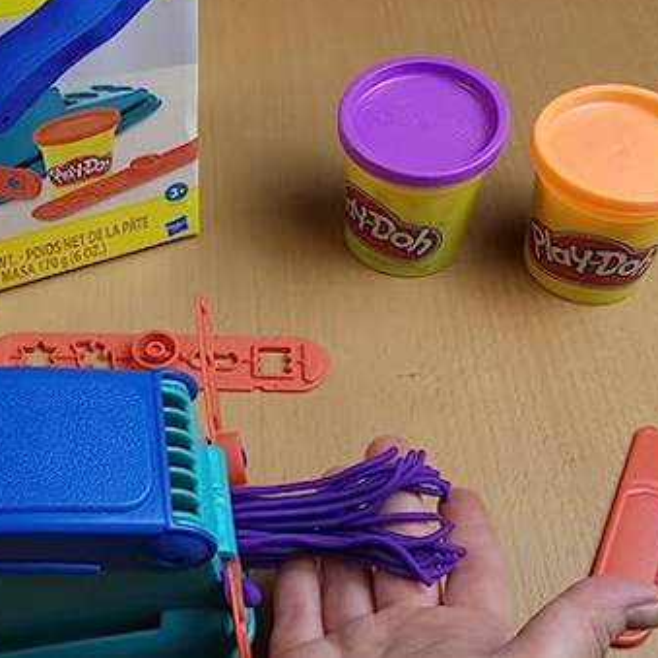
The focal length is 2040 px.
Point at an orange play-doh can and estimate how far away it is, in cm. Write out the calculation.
Location: (610, 189)
Edges: (563, 297), (651, 92)
Apparent size = sqrt((651 - 563)^2 + (297 - 92)^2) = 223 px
Actual size: about 8.4 cm
Depth = focal length * actual size / apparent size = 2040 * 8.4 / 223 = 76.8 cm
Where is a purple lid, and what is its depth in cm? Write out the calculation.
Location: (424, 121)
Edges: (340, 117), (509, 125)
Apparent size = sqrt((509 - 340)^2 + (125 - 117)^2) = 169 px
Actual size: about 6.4 cm
Depth = focal length * actual size / apparent size = 2040 * 6.4 / 169 = 77.3 cm
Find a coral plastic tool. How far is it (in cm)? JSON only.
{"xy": [177, 356], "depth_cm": 77.5}
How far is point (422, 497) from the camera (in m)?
0.72
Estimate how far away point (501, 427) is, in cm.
75.7
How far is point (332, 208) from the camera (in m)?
0.83
